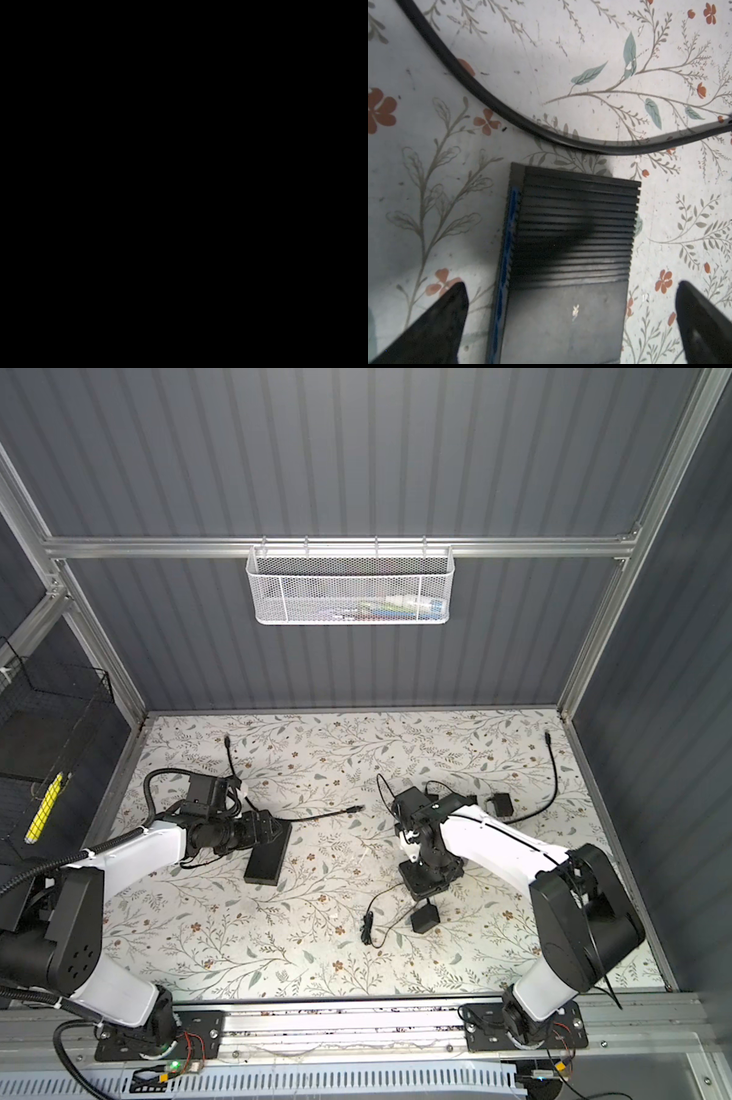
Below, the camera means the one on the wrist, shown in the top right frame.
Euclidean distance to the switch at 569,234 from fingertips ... 26 mm
